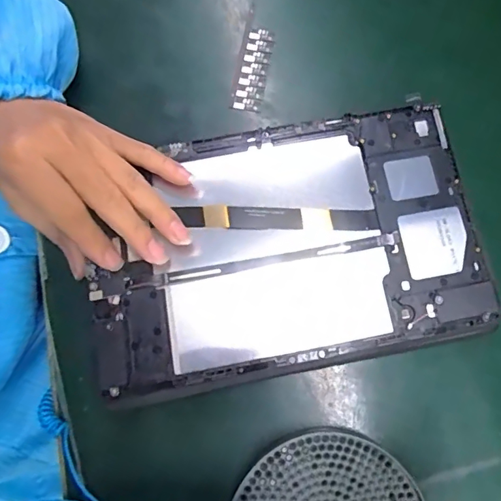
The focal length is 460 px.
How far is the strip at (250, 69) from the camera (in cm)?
34.4
